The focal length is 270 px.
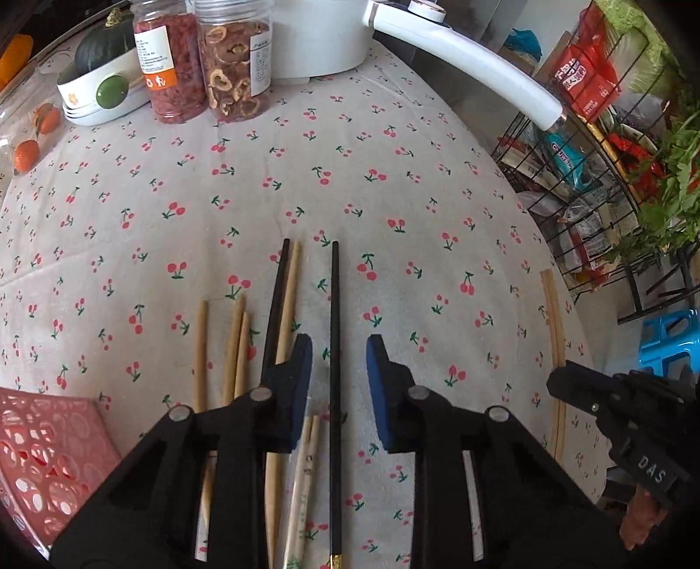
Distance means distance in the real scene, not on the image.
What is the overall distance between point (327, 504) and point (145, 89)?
0.360 metres

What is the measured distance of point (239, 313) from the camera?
0.142m

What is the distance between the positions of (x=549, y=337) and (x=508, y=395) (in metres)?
0.068

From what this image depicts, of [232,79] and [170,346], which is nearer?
[170,346]

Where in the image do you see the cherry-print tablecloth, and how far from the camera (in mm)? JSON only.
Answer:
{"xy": [394, 197], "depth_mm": 192}

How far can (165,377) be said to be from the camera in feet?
0.396

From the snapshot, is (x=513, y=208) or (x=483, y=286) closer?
(x=483, y=286)

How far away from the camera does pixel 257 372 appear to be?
0.438 feet

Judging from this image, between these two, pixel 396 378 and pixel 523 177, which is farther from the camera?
pixel 523 177

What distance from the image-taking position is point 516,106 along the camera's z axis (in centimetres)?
17.2

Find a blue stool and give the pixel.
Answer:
[665, 337]

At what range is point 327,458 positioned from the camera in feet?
0.398

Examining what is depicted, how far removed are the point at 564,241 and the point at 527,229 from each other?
0.178m

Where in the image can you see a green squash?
(101, 88)

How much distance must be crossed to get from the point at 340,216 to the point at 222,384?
0.127 m

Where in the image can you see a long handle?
[460, 53]

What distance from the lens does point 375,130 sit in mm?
218

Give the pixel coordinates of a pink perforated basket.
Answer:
(48, 451)

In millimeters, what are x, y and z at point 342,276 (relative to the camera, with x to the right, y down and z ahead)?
(3, 0, 162)

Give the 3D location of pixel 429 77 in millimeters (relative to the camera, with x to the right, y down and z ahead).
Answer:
(237, -511, 526)

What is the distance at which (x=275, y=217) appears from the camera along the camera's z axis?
16.8 cm

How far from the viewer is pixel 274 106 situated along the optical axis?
0.209m
